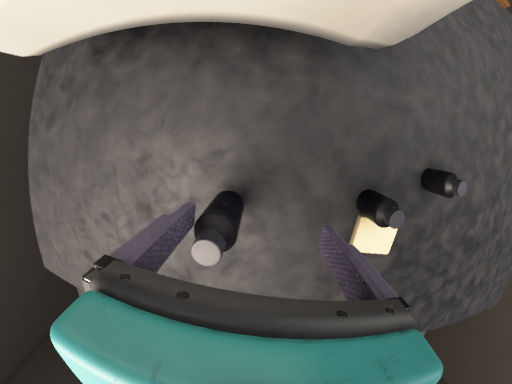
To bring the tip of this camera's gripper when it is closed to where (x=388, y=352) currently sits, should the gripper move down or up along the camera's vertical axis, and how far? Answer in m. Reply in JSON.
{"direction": "down", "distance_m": 0.018}

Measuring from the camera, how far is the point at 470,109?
0.798ft

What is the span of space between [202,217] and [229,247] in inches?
1.53

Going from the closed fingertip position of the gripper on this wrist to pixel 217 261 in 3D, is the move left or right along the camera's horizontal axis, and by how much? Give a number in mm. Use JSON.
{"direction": "left", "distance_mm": 33}

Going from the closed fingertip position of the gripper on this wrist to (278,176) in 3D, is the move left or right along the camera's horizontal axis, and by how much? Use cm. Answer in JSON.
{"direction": "right", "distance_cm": 2.8}

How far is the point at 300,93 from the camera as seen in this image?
0.260 m

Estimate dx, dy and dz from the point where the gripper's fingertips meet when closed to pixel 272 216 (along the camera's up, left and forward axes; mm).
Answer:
(-2, -21, 92)

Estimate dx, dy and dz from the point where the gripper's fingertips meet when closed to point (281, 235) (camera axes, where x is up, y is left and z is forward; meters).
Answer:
(-0.031, -0.035, 0.099)

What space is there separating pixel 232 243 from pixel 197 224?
0.038 metres

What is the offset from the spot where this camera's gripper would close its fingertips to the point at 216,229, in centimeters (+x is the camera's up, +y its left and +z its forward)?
(0.0, 3.8, -2.2)

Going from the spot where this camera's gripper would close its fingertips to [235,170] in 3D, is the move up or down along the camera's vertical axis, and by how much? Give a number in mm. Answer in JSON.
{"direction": "up", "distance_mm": 63}

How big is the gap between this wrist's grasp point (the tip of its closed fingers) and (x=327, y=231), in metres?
0.068

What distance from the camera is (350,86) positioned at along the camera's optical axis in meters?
0.254

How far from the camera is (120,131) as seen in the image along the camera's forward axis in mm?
275

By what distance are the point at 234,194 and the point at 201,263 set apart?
0.128 metres

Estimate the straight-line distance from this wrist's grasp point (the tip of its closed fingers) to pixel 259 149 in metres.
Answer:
0.116

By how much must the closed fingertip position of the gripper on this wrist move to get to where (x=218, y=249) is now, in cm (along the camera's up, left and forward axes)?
(-1.2, 3.2, -4.8)

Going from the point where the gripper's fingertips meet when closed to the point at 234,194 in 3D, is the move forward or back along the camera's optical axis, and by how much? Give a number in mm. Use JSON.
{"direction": "forward", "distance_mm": 69}

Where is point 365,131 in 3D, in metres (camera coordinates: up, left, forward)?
(0.088, -0.159, 0.268)

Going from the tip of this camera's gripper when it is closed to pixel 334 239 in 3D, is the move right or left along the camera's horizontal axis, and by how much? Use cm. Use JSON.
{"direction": "right", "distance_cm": 6.5}
